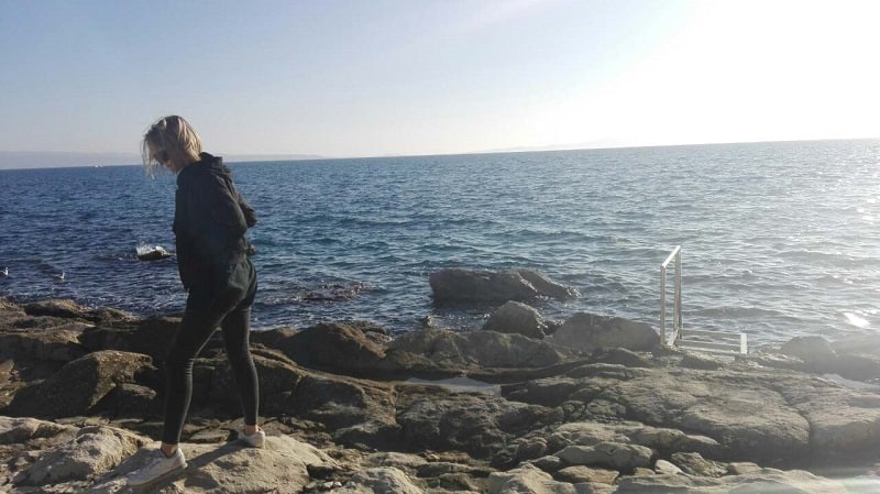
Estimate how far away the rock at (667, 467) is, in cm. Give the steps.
Edge pixels: (654, 466), (683, 471)
Real size ~ 20.1 cm
Size in pixels = sqrt((683 - 654)**2 + (471 - 466)**2) = 29 px
Focal length ~ 630 px
Depth = focal length * real size / size in pixels = 630 * 20.1 / 29 = 436.7 cm
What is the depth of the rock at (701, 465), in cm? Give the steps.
Edge pixels: (674, 453), (718, 476)
Real size ~ 34.8 cm
Size in pixels = sqrt((718 - 674)**2 + (476 - 453)**2) = 50 px
Depth = focal length * real size / size in pixels = 630 * 34.8 / 50 = 438.5 cm
